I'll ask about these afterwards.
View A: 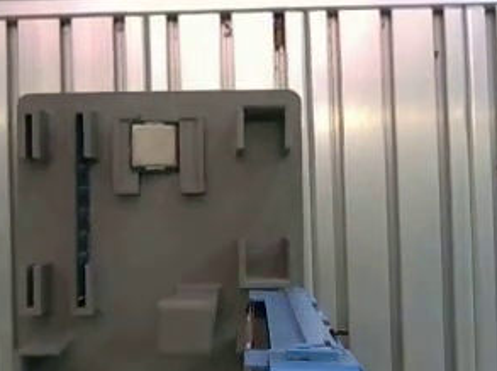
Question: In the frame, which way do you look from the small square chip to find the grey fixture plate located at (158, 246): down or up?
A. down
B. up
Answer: A. down

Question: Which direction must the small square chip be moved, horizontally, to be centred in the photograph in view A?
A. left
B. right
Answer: B. right

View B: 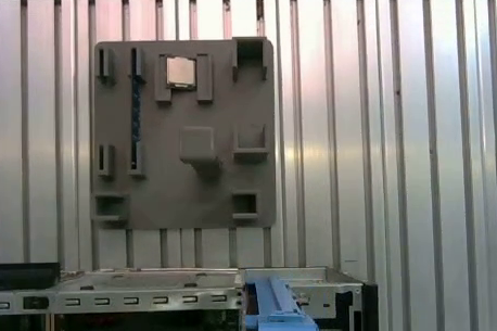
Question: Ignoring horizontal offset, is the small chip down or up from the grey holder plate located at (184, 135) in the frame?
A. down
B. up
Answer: B. up

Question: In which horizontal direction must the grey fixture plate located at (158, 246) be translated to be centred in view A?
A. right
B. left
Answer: A. right

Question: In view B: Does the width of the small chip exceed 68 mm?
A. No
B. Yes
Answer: A. No

